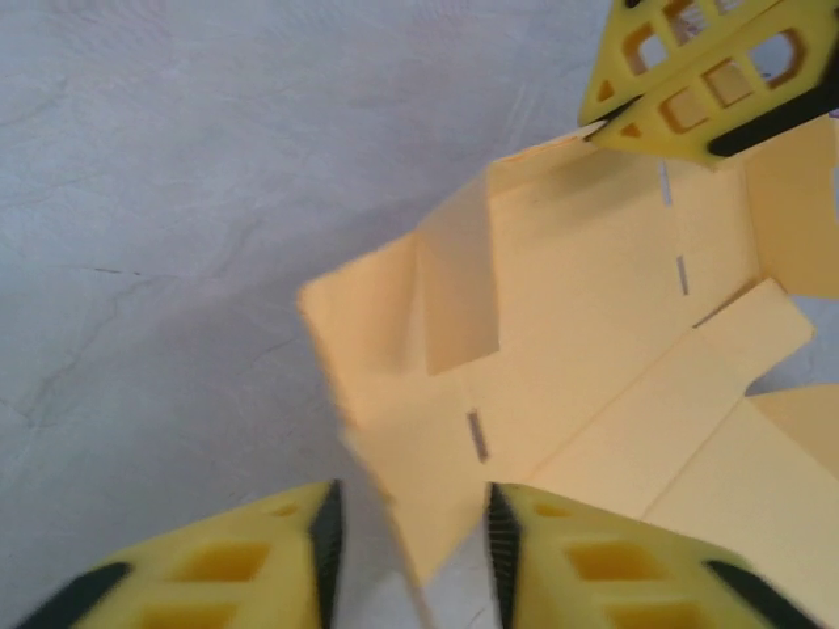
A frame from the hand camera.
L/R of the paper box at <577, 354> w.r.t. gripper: Right.
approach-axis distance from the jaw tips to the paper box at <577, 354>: 0.114 metres.
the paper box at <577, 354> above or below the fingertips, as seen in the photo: Above.
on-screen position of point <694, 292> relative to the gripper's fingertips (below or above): Above.
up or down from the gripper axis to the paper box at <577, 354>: Down.
